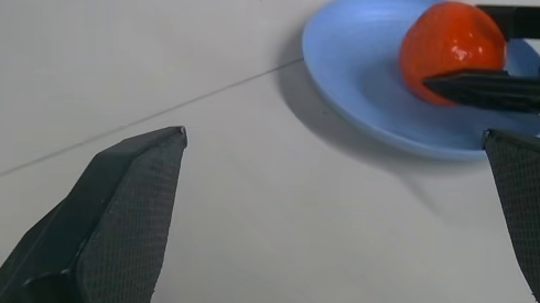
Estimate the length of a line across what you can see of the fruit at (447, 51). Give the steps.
Physical size ≈ 7.0 cm
Endpoints: (406, 82), (491, 19)
Size in the image = sqrt((491 - 406)^2 + (82 - 19)^2) = 106 px
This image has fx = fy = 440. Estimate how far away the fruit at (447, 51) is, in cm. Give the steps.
Depth = focal length * physical size / size in the image = 440 * 7.0 / 106 = 29.1 cm
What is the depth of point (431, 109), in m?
0.32
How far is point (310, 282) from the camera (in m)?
0.22
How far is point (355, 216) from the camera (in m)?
0.26
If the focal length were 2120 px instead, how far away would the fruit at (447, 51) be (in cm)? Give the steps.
Depth = focal length * physical size / size in the image = 2120 * 7.0 / 106 = 140.0 cm
